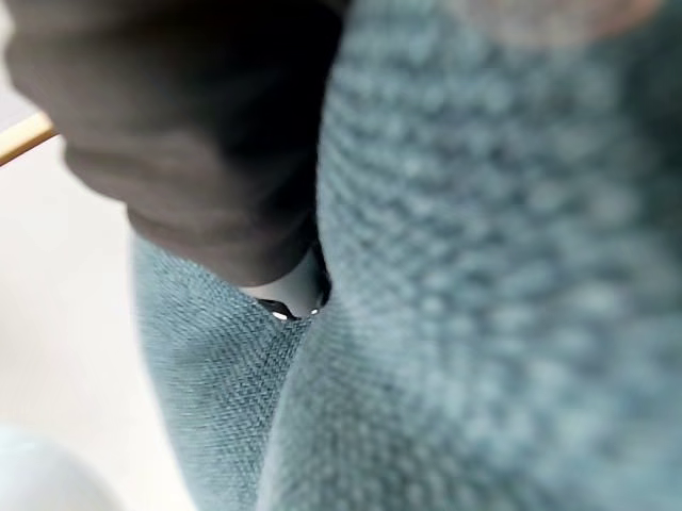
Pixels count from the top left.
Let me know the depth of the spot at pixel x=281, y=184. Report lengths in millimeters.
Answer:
About 68 millimeters.
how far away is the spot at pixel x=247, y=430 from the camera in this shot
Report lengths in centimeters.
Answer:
About 10.3 centimeters.
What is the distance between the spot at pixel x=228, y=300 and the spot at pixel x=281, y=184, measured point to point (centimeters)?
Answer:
About 5.2 centimeters.
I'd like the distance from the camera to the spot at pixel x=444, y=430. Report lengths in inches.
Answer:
About 2.2 inches.
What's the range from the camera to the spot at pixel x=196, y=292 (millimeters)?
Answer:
About 110 millimeters.
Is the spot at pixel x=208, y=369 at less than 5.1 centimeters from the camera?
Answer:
No.
